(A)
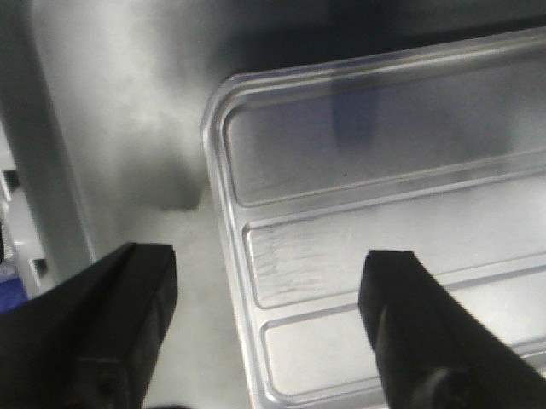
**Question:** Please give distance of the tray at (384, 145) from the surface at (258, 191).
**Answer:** 1.9 inches

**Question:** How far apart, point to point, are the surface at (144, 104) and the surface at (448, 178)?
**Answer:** 4.4 inches

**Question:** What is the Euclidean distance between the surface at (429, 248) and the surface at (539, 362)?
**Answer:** 2.8 inches

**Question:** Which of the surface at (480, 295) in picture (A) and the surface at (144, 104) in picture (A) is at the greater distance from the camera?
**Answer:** the surface at (480, 295) in picture (A)

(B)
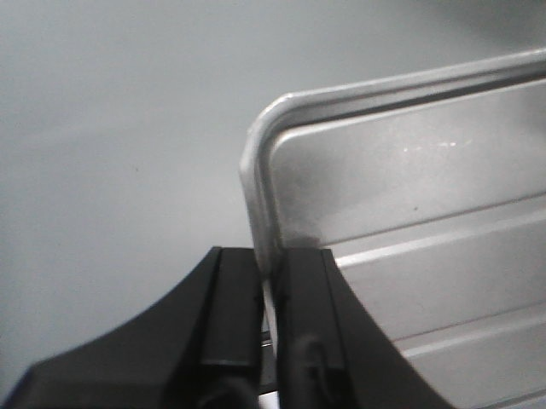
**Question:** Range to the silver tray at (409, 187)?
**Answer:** 5.3 inches

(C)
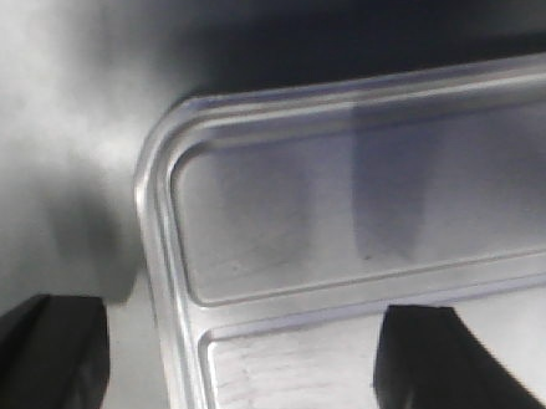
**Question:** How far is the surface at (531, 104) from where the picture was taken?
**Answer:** 5.3 inches

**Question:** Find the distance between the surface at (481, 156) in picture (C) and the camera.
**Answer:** 5.4 inches

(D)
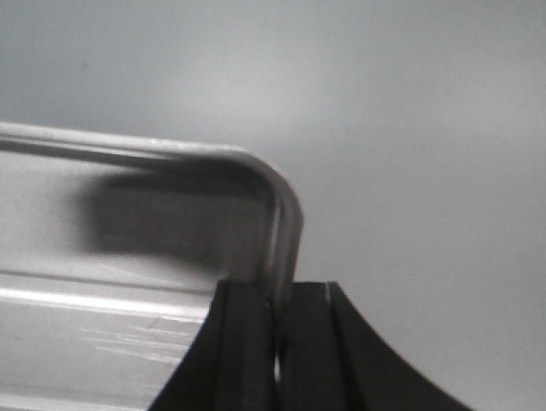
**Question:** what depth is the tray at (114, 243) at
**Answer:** 5.6 inches

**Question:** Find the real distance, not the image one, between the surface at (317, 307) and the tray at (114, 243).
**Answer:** 2.8 inches

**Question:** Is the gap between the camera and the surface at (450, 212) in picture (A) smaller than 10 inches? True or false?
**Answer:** true

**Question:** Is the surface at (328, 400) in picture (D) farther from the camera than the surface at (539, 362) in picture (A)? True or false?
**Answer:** false

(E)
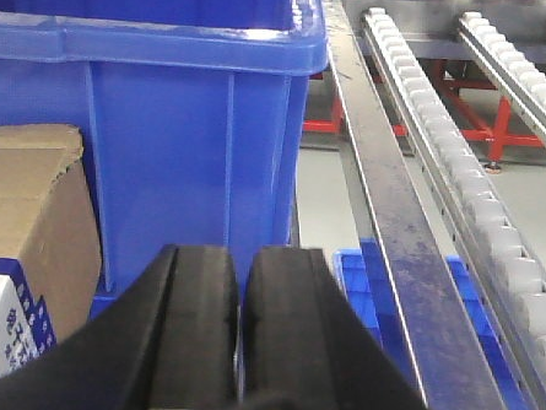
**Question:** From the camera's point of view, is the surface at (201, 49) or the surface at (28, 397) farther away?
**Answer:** the surface at (201, 49)

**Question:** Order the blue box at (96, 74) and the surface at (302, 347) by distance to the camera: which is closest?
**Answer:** the surface at (302, 347)

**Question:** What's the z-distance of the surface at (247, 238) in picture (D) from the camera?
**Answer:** 5.3 inches

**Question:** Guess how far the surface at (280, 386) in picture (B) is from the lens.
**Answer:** 3.1 inches

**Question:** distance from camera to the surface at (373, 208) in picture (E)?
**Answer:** 16.8 inches

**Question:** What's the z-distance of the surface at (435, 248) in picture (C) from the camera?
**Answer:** 5.5 inches

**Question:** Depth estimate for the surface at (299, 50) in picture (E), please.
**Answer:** 10.4 inches

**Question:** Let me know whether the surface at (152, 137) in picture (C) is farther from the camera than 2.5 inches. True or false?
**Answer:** true

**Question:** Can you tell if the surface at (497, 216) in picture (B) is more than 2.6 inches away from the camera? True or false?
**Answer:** true

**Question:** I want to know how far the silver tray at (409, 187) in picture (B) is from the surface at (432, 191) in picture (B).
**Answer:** 0.3 inches

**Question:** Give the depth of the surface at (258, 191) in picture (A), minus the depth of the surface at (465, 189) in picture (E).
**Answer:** -13.6 inches

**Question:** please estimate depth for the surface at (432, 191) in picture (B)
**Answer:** 5.3 inches

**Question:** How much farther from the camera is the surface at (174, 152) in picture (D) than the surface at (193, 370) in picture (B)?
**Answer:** 2.1 inches

